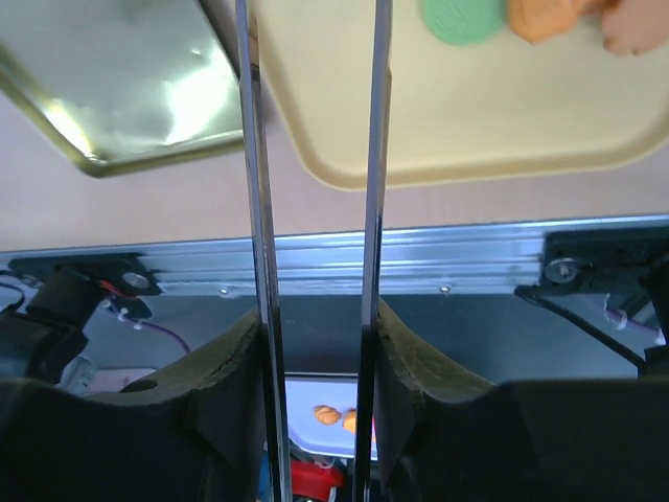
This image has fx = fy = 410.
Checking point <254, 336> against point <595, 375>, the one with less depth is point <254, 336>.
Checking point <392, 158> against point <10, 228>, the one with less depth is point <392, 158>.
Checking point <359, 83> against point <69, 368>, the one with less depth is point <359, 83>.
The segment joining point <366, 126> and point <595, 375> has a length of 396 millimeters.
